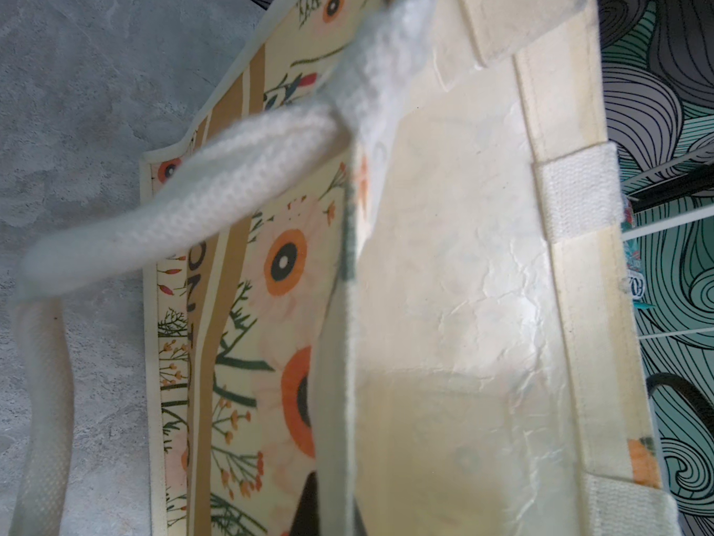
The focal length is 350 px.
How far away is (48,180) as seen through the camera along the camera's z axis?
0.271 m

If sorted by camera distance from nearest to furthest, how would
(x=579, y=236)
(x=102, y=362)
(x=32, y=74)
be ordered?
(x=579, y=236) → (x=102, y=362) → (x=32, y=74)

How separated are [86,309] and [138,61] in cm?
23.8

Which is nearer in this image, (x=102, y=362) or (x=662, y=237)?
(x=102, y=362)

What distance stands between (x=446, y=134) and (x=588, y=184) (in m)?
0.077

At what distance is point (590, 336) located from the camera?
0.213 meters

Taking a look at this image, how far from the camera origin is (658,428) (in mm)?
713

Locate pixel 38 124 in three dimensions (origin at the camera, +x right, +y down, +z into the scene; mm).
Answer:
(-269, -112, 277)

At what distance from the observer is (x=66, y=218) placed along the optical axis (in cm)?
27.2

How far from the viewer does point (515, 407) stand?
0.218m

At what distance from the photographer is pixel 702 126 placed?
67.4 cm

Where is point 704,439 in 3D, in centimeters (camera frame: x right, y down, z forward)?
(60.2, 28.2, 66.5)

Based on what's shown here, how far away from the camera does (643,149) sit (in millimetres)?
733

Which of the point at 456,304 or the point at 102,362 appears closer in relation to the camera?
the point at 456,304

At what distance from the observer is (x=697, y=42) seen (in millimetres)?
549

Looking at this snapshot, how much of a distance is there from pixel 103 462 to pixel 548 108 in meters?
0.359

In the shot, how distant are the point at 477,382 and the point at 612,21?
1.788 ft
